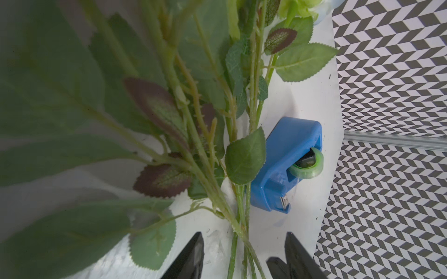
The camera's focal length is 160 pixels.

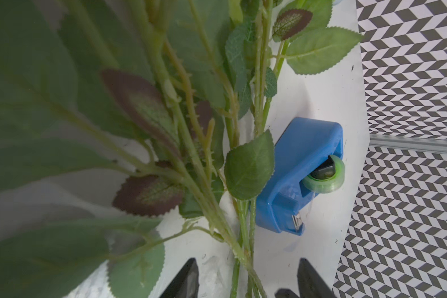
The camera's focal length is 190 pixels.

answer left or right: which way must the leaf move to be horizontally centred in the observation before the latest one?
left
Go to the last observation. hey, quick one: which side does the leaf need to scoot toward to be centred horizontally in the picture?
left
